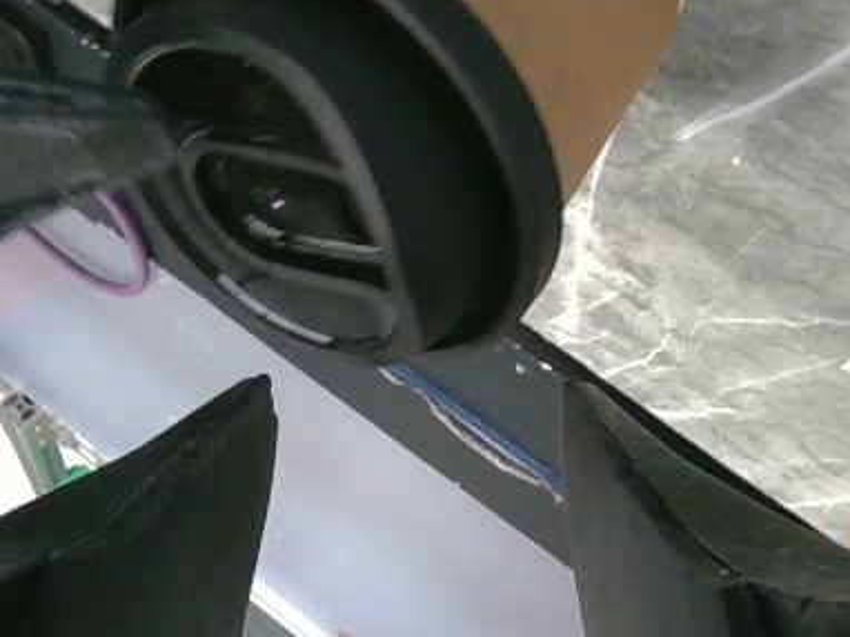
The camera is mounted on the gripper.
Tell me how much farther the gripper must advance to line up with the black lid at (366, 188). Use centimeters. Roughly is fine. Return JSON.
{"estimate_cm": 1}
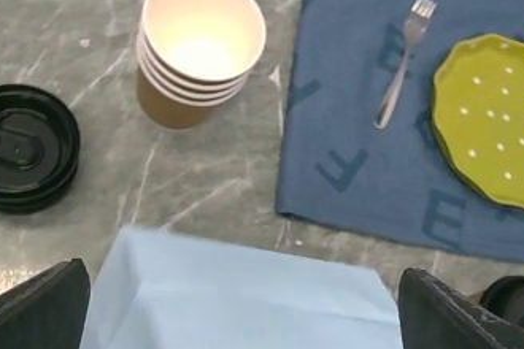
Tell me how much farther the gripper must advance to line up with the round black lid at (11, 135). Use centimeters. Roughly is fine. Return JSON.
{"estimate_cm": 25}
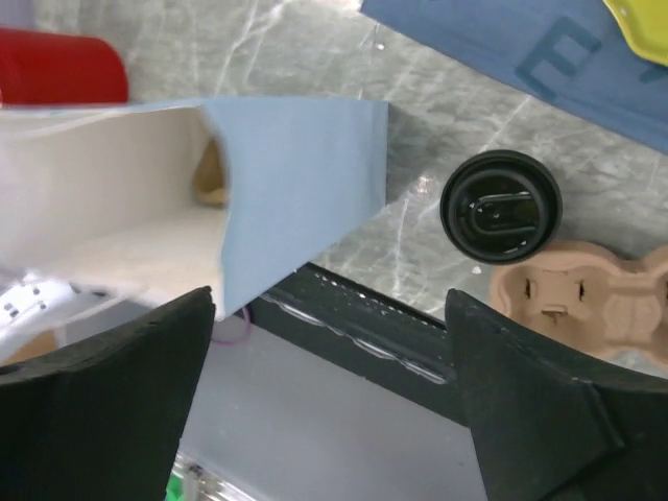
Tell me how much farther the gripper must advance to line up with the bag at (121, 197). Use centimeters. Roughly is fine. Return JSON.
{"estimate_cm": 18}
